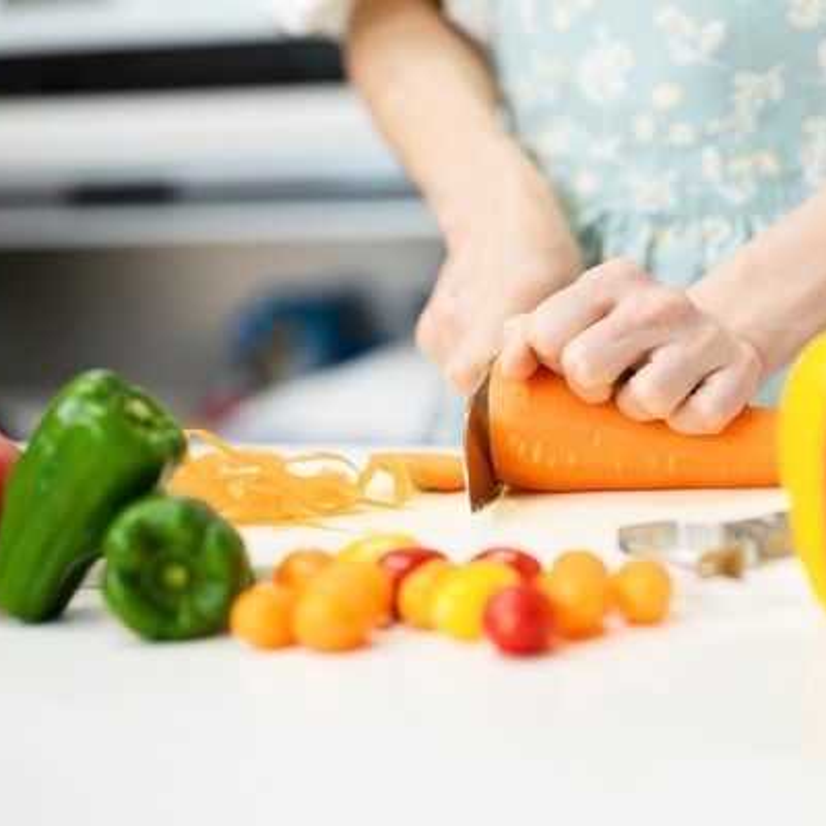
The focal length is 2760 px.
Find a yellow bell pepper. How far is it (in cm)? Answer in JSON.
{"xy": [818, 428], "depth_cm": 82.9}
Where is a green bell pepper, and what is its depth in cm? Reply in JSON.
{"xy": [75, 490], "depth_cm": 88.8}
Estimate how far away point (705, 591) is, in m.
0.91
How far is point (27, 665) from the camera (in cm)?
85.5
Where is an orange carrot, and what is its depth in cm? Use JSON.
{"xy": [616, 445], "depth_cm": 107.6}
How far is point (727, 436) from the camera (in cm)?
108.6
